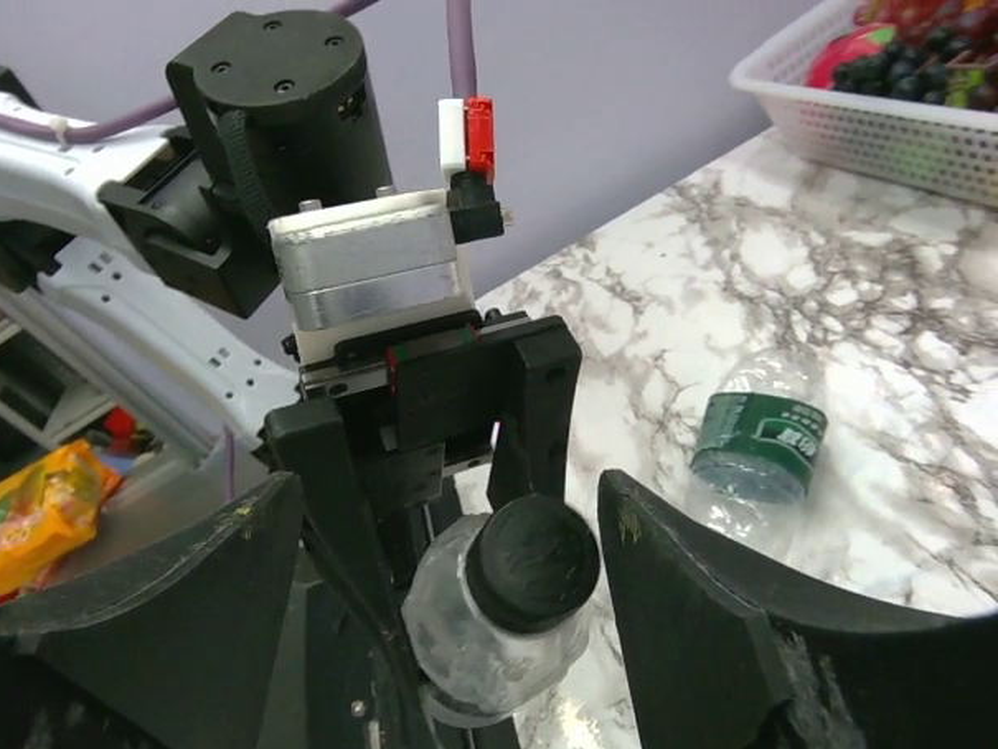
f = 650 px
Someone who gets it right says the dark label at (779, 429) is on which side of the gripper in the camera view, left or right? right
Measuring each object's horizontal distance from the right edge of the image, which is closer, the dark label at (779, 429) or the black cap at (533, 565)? the dark label
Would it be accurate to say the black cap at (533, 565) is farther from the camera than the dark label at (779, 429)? no
